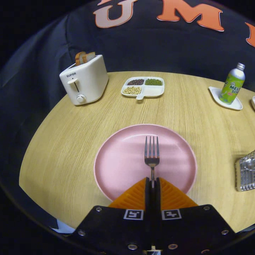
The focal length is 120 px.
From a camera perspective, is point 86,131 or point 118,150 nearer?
point 118,150

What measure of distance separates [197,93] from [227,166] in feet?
1.047

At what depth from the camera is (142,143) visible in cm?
25.4

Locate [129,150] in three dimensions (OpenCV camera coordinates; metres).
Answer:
(0.005, 0.057, 0.248)

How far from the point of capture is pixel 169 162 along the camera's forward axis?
0.213 metres

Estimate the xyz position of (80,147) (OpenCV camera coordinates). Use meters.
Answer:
(-0.127, 0.059, 0.286)

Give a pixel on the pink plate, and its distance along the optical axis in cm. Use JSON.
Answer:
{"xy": [122, 159], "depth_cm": 23.7}

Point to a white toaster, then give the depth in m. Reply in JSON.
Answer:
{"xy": [84, 83], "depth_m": 0.334}

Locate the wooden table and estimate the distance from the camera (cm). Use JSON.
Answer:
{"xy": [65, 148], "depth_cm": 29.3}

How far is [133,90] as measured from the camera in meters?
0.395

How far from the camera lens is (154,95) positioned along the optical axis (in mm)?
357

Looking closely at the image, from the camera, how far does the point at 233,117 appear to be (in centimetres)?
26.0

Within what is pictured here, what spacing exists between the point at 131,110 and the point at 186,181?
0.857 ft

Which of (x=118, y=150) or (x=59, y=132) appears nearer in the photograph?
(x=118, y=150)

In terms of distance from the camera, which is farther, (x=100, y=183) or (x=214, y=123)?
(x=214, y=123)

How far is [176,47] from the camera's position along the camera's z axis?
429 mm

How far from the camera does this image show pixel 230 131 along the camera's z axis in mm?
229

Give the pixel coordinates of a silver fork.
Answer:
[151, 155]

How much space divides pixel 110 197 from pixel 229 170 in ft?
0.853

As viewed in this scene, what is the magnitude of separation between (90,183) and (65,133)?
198 millimetres

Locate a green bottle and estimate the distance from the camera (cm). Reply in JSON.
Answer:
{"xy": [232, 84], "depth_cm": 22.8}

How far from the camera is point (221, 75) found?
17.15 inches
